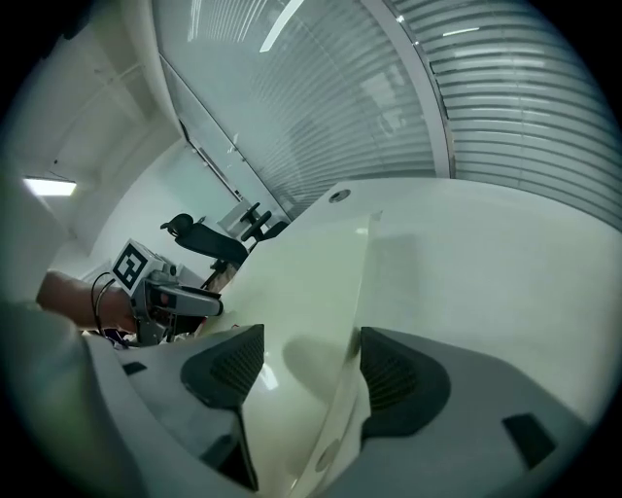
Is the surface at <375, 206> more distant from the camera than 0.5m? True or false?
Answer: false
